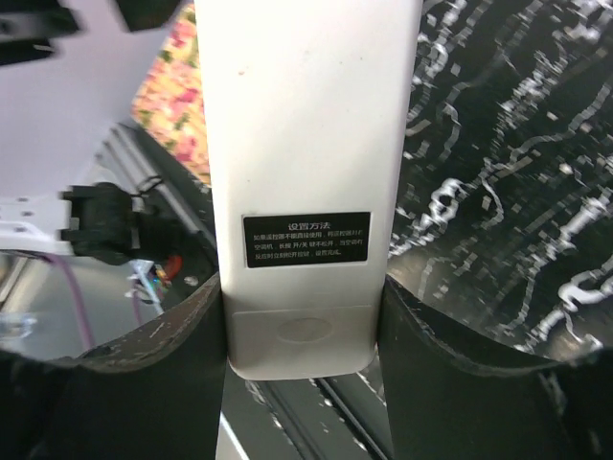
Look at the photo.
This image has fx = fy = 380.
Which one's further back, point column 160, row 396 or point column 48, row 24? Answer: point column 48, row 24
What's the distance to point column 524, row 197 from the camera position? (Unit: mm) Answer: 316 mm
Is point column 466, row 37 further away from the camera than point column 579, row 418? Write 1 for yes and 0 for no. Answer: 1
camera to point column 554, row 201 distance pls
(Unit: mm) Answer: 304 mm
